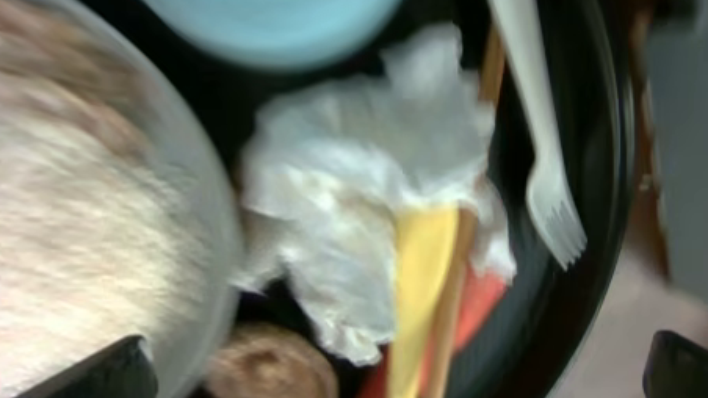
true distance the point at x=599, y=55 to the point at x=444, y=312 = 12.5 cm.
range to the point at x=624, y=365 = 29.7 cm.
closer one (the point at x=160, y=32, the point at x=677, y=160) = The point at x=160, y=32.
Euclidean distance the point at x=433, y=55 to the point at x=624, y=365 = 23.1 cm.
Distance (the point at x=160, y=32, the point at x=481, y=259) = 14.3 cm.
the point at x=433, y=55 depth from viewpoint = 19.1 cm.
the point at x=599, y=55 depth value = 20.3 cm.
